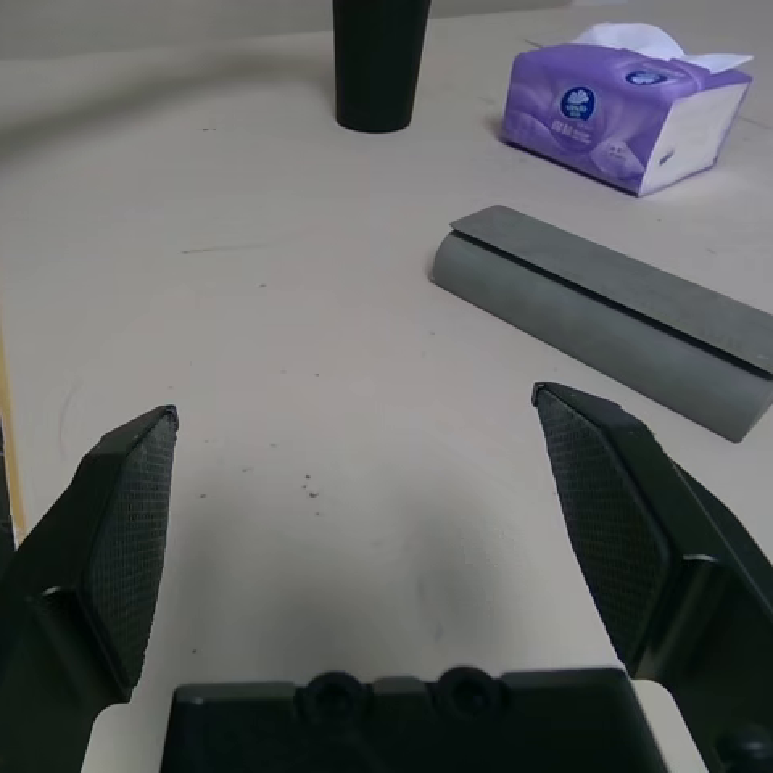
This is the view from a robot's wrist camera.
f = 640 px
Operator: Camera-to-purple tissue box range?
Robot: 0.390 meters
Operator: For the purple tissue box, is its width over 0.2 meters?
Robot: no
Operator: What is the maximum extent of the purple tissue box?
Robot: 0.147 meters
